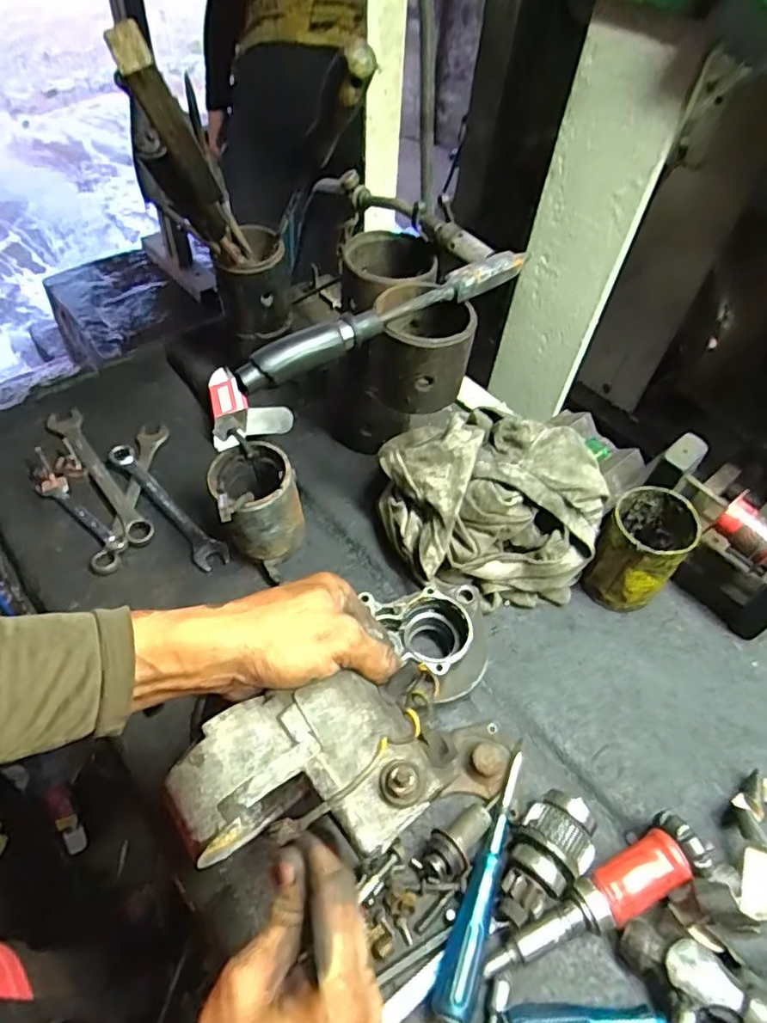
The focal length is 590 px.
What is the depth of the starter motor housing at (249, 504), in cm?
56.1
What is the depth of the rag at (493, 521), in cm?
56.9
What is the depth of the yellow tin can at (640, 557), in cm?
57.2
